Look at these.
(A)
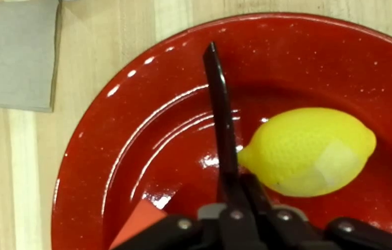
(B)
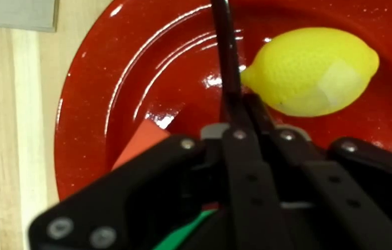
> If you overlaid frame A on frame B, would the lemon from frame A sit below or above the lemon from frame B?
below
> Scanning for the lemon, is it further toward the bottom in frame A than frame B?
yes
